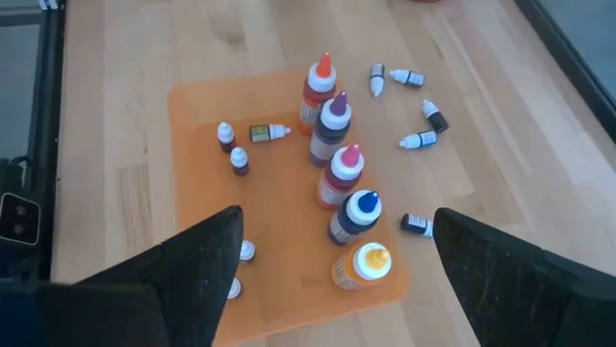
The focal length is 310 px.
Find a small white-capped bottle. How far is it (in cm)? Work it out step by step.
Location: (420, 140)
Endpoints: (398, 144), (436, 137)
Size in the image = sqrt((436 - 398)**2 + (144 - 137)**2) = 39 px
Real size ~ 4.8 cm
Depth = focal length * real size / size in the image = 310 * 4.8 / 39 = 38.2 cm
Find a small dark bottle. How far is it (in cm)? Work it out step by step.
Location: (435, 117)
Endpoints: (423, 100), (443, 130)
Size in the image = sqrt((443 - 423)**2 + (130 - 100)**2) = 36 px
Real size ~ 4.9 cm
Depth = focal length * real size / size in the image = 310 * 4.9 / 36 = 42.2 cm
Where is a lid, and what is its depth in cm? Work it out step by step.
Location: (345, 170)
Endpoints: (343, 147), (351, 180)
Size in the image = sqrt((351 - 343)**2 + (180 - 147)**2) = 34 px
Real size ~ 3.0 cm
Depth = focal length * real size / size in the image = 310 * 3.0 / 34 = 27.4 cm
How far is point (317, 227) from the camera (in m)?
0.347
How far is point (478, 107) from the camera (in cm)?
44.1
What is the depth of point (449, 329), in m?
0.318
